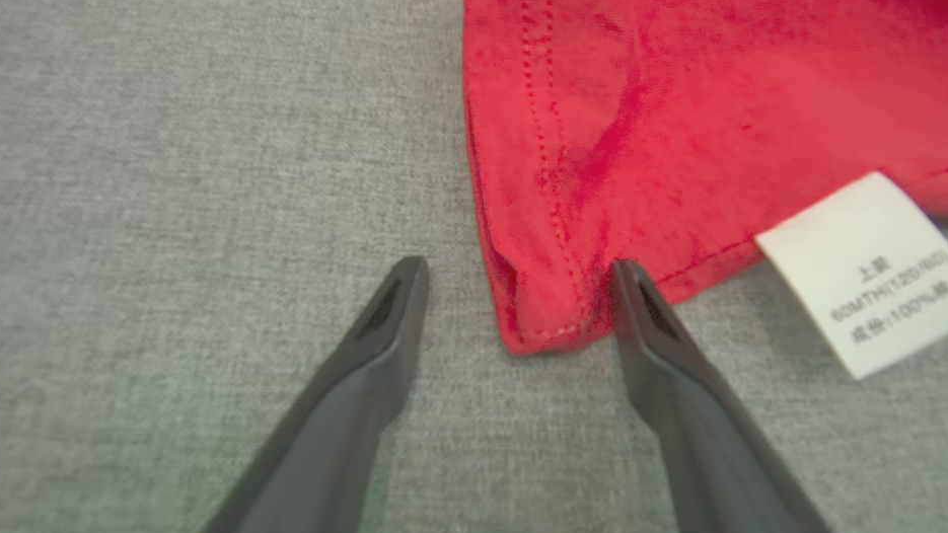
Is the width of the white care label smaller than 5 cm? True or false? -> true
Which way, up or down in the image, would the white care label have to slide to end up at the red cloth @ x=735, y=52? -> up
Measured from the camera, is the white care label closer or farther than the red cloth @ x=735, y=52? -> closer
